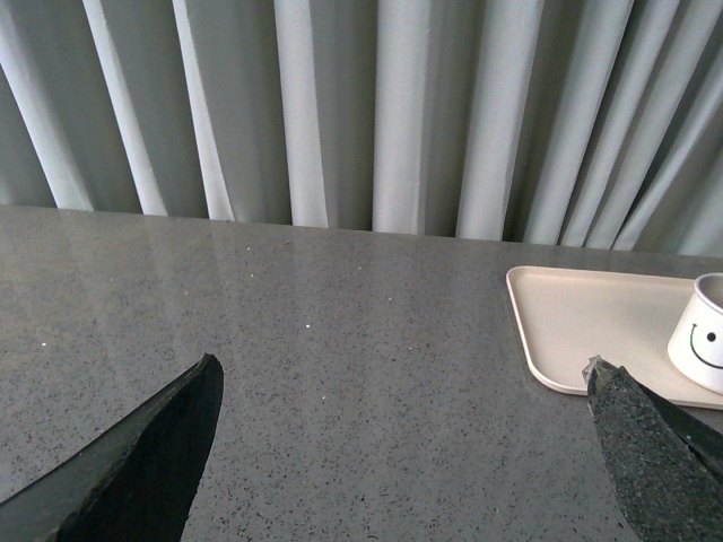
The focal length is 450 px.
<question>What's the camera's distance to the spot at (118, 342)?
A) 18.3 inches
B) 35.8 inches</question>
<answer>A)</answer>
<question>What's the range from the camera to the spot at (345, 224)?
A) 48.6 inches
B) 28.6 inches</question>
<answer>B)</answer>
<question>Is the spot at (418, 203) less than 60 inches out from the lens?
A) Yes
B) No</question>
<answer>A)</answer>
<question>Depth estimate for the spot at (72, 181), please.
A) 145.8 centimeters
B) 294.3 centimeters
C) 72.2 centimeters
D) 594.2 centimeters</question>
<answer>C)</answer>
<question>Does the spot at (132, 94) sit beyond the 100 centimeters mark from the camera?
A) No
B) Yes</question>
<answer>A)</answer>
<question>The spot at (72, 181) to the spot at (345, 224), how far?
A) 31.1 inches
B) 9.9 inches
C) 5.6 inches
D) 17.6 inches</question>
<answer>D)</answer>
